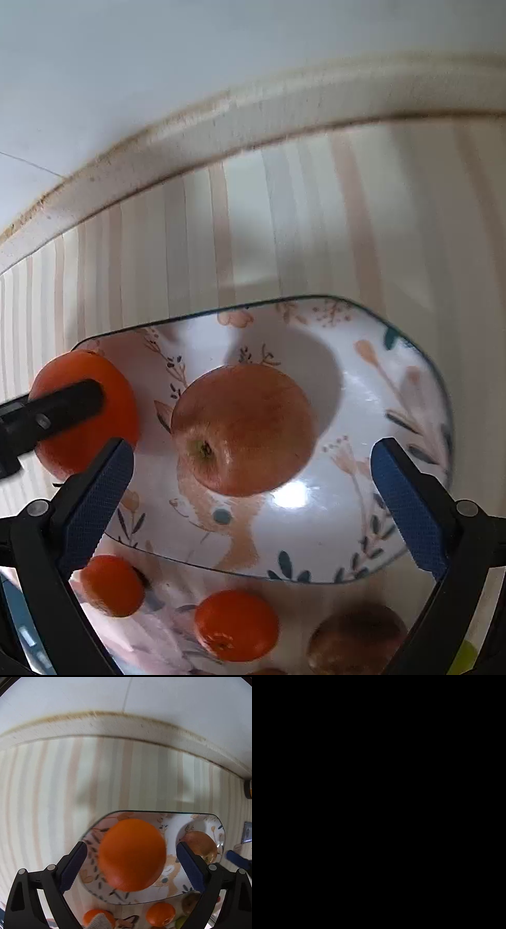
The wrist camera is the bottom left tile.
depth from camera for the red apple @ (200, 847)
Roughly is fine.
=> 12cm
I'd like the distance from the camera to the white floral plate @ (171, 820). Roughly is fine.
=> 17cm
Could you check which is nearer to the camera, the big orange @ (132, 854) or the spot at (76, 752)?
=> The big orange @ (132, 854)
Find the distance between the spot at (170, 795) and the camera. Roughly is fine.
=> 18cm
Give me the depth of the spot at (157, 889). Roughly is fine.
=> 16cm
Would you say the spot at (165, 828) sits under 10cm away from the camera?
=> No
